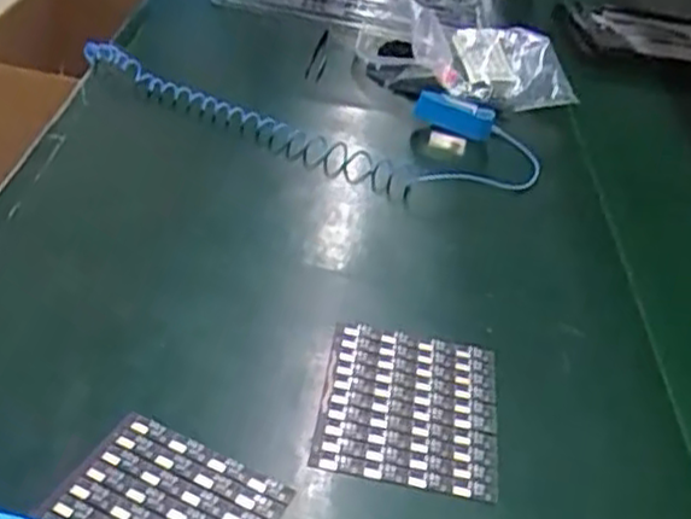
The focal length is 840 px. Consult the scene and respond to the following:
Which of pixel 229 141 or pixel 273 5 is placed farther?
pixel 273 5

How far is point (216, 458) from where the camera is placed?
1.172ft

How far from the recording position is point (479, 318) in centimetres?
45.8

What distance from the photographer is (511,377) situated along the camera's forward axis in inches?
17.14

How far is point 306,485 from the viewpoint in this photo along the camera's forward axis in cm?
35.2

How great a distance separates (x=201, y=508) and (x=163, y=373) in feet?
0.26

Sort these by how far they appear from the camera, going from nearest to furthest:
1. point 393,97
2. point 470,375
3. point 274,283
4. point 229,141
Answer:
1. point 470,375
2. point 274,283
3. point 229,141
4. point 393,97

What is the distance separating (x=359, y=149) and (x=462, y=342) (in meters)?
0.20

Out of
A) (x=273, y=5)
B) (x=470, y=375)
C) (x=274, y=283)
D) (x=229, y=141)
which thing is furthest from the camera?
(x=273, y=5)

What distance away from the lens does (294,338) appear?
42.7 centimetres

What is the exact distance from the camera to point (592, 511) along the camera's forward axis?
383 mm

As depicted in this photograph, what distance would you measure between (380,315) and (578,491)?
0.434 feet

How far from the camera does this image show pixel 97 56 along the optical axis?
64.0 cm

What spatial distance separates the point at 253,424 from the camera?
0.38 metres

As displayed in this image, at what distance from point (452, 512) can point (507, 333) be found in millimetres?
125

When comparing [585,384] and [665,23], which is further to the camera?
[665,23]

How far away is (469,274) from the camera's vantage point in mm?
488

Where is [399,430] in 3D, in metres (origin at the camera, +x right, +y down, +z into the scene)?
(0.025, 0.078, 0.385)

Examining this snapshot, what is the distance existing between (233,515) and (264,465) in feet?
0.09

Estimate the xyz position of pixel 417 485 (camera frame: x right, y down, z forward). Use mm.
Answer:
(32, 99, 367)

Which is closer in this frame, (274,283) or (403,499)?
(403,499)

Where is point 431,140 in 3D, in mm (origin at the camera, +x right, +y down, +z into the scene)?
(65, -90, 637)

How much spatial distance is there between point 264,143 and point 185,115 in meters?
0.07
